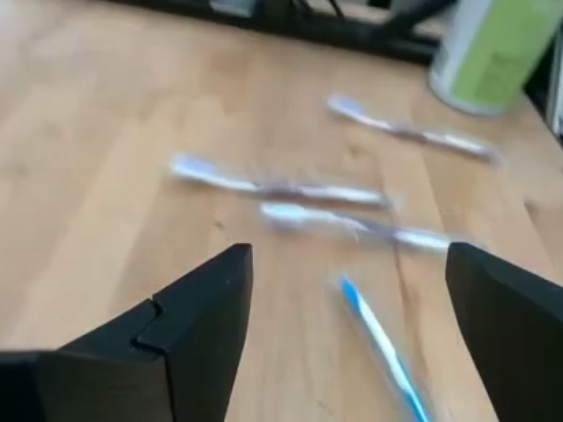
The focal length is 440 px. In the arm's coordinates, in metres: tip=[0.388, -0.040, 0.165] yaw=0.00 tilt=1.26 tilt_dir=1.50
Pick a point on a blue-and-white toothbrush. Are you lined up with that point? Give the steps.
Blue-and-white toothbrush: at (362, 310)
Spot straight below the gripper: below the image
Gap right in the image: about 0.059 m
Gap up in the image: about 0.101 m
Image right, in the arm's axes = (cos(yaw), sin(yaw)) = (cos(0.00), sin(0.00)) = (1.000, 0.000)
Image up, in the arm's axes = (-sin(yaw), cos(yaw)) = (0.000, 1.000)
Move = gap right * image right + gap up * image up = 0.059 * (1.000, 0.000) + 0.101 * (0.000, 1.000) = (0.059, 0.101) m
Target = tip + move = (0.388, -0.040) + (0.059, 0.101) = (0.447, 0.061) m
Length of the move = sqrt(0.059^2 + 0.101^2) = 0.117 m
Lined up (within 0.02 m)? 0.117 >= 0.02, so no
